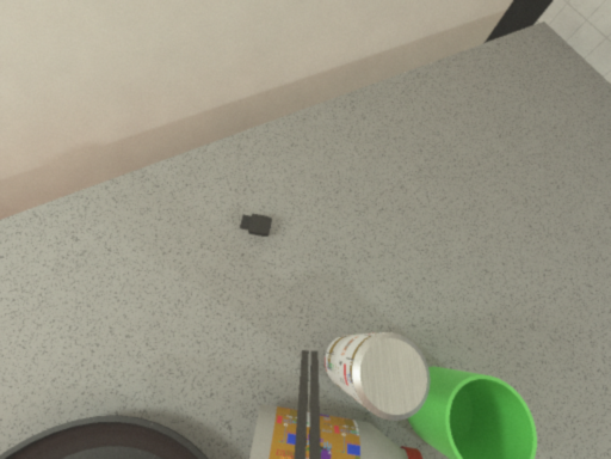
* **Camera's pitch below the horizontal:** 69°
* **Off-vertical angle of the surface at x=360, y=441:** 49°
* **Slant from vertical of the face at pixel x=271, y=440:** 70°
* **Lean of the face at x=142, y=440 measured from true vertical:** 69°
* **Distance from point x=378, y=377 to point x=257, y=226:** 8 inches
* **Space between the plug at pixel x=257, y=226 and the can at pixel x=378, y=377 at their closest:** 5 inches
